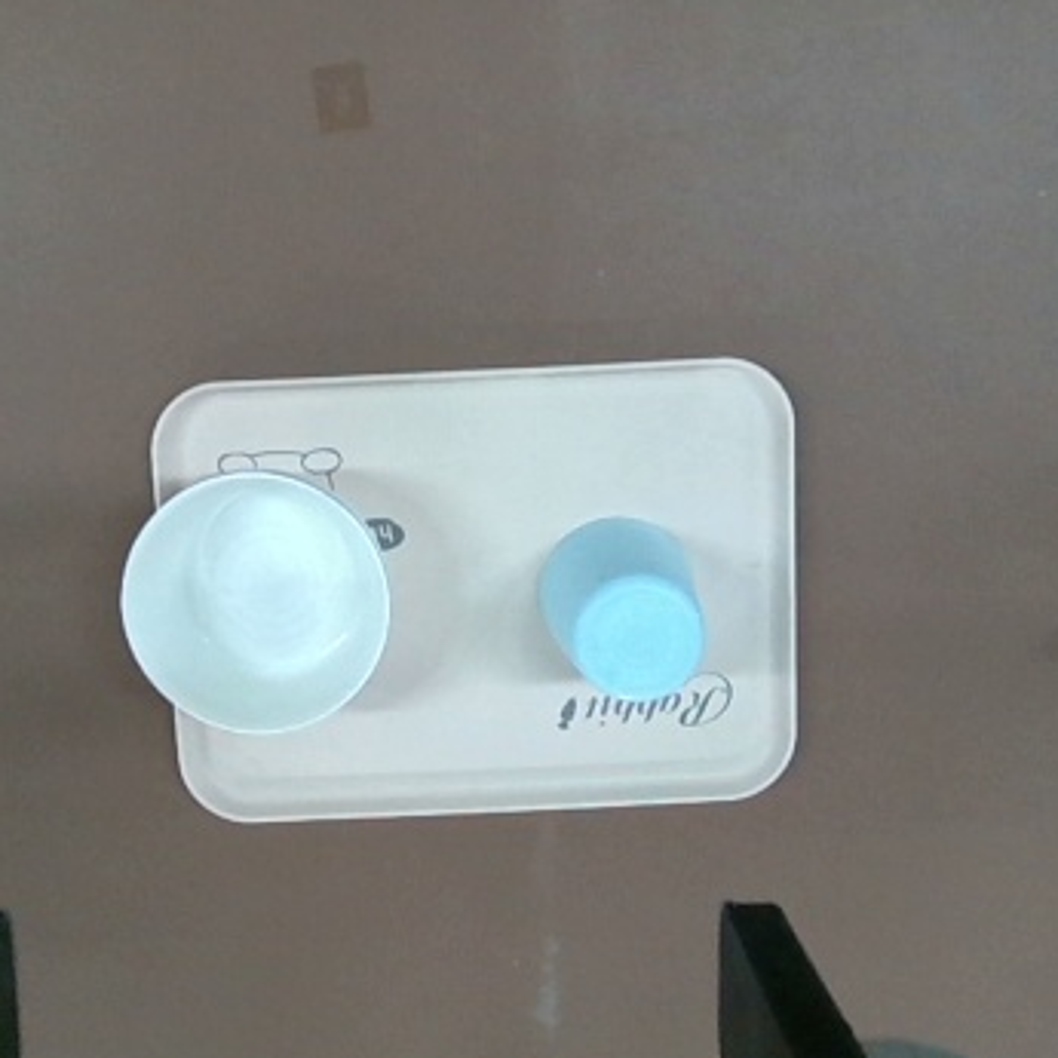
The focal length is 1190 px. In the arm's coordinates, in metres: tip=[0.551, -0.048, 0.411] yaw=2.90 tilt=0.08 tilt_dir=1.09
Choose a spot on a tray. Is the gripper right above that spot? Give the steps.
Tray: pixel (470, 421)
Going straight down, the gripper lands at: (444, 463)
Error right in the picture ≈ 0.013 m
Error up in the picture ≈ 0.021 m
Picture right, in the arm's axes = (cos(yaw), sin(yaw)) = (cos(2.90), sin(2.90)) = (-0.971, 0.239)
Picture up, in the arm's axes = (-sin(yaw), cos(yaw)) = (-0.239, -0.971)
Move = error right * picture right + error up * picture up = 0.013 * (-0.971, 0.239) + 0.021 * (-0.239, -0.971) = (-0.018, -0.017) m
Target = tip + move = (0.551, -0.048) + (-0.018, -0.017) = (0.533, -0.065) m
Distance to move = sqrt((-0.018)^2 + (-0.017)^2) = 0.025 m
Lined up (within 0.02 m)? 0.025 >= 0.02, so no
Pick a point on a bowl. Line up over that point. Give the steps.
Bowl: pixel (256, 605)
Going straight down, the gripper lands at: (444, 463)
Error right in the picture ≈ -0.090 m
Error up in the picture ≈ -0.064 m
Picture right, in the arm's axes = (cos(yaw), sin(yaw)) = (cos(2.90), sin(2.90)) = (-0.971, 0.239)
Picture up, in the arm's axes = (-sin(yaw), cos(yaw)) = (-0.239, -0.971)
Move = error right * picture right + error up * picture up = -0.090 * (-0.971, 0.239) + (-0.064) * (-0.239, -0.971) = (0.103, 0.041) m
Target = tip + move = (0.551, -0.048) + (0.103, 0.041) = (0.654, -0.007) m
Distance to move = sqrt(0.103^2 + 0.041^2) = 0.111 m
Lined up to begin with (within 0.02 m)? 0.111 >= 0.02, so no
